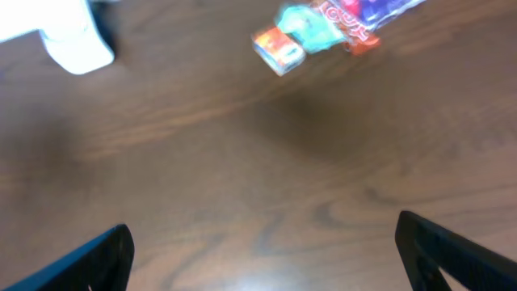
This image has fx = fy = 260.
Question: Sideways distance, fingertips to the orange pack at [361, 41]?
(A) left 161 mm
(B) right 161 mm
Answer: B

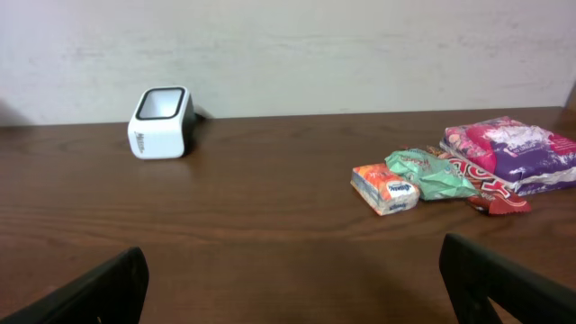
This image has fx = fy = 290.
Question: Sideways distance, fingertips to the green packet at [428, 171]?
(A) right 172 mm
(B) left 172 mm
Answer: A

